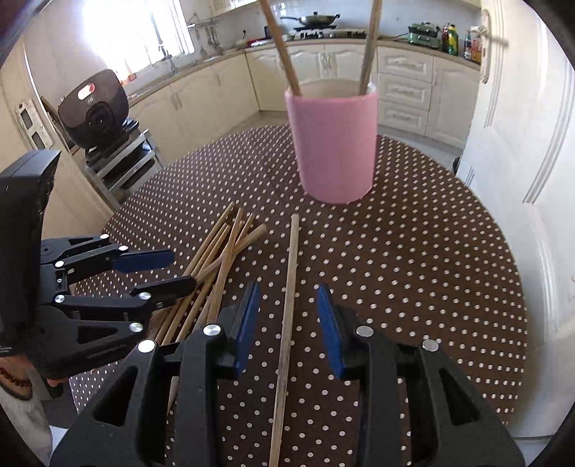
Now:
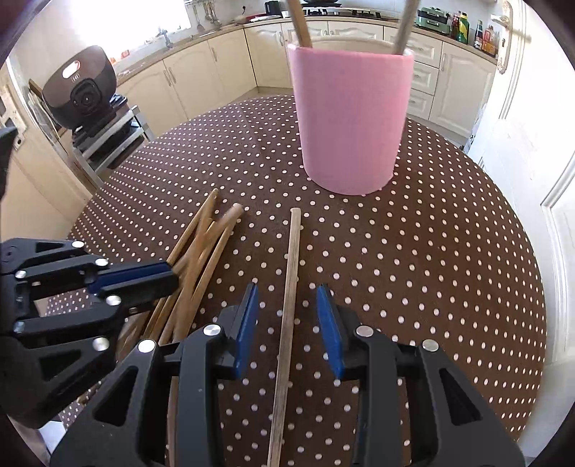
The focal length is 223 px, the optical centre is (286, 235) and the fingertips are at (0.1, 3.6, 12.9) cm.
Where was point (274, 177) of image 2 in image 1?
[278, 192]
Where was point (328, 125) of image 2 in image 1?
[317, 151]
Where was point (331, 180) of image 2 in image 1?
[322, 193]
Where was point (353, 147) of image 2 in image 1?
[336, 167]
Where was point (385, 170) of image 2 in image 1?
[363, 183]
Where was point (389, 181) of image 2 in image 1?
[369, 192]
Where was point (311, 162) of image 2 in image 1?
[306, 181]
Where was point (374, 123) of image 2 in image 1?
[350, 147]
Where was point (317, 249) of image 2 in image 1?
[313, 246]
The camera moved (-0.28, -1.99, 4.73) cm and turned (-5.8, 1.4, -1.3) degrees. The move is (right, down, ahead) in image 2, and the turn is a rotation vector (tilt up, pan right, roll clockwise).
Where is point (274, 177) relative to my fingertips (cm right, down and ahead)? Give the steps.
Match in image 1: (278, 192)
Lens distortion: small
Corrected for the turn = (278, 192) rotated by (5.8, -1.4, 1.3) degrees = (274, 168)
Shift in y = 168 - 177 = -9 px, too small to triangulate
Depth ≈ 17.9 cm
Right of the camera = (x - centre x) × depth / focal length = (274 - 286) × 17.9 / 223 = -1.0 cm
Down from the camera = (y - centre y) × depth / focal length = (177 - 235) × 17.9 / 223 = -4.7 cm
From the fingertips = (right, down, depth) - fingertips = (-1.0, -4.7, 17.9) - (0.1, 3.6, 12.9) = (-1.1, -8.3, 5.0) cm
Is that point where the fingertips would close? no
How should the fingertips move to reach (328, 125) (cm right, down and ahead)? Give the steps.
Match in image 1: (317, 151)
Lens distortion: too large to triangulate
Depth ≈ 12.4 cm
Right of the camera ≈ 2.6 cm
Down from the camera ≈ -6.7 cm
From the fingertips = (right, down, depth) - fingertips = (2.6, -6.7, 12.4) - (0.1, 3.6, 12.9) = (2.5, -10.3, -0.5) cm
Is that point where the fingertips would close? no
